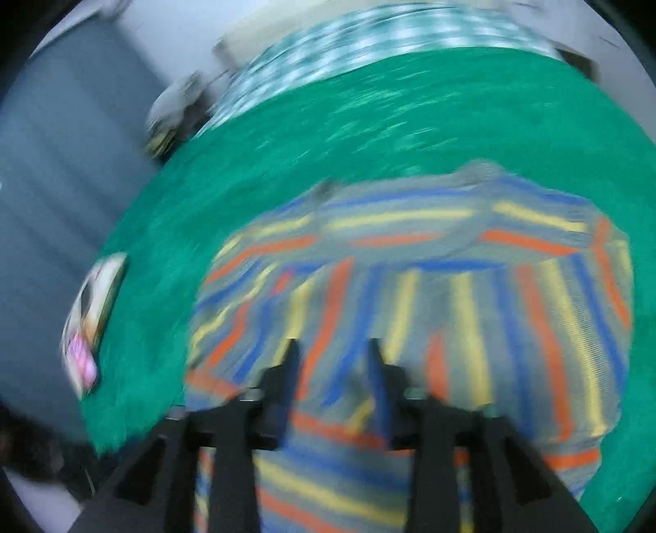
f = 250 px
The shirt at (x=410, y=267) is how far from the camera in inches?
7.1 inches

Can you tell me which is farther away, the surface at (x=491, y=248) or the surface at (x=295, y=253)?
The surface at (x=295, y=253)

Tell me if the surface at (x=415, y=331) is nearer to the camera than 4 inches.
No

I'd like to know how much farther the surface at (x=514, y=114) is than the surface at (x=484, y=177) from where the camera is. Use inches.
1.5 inches

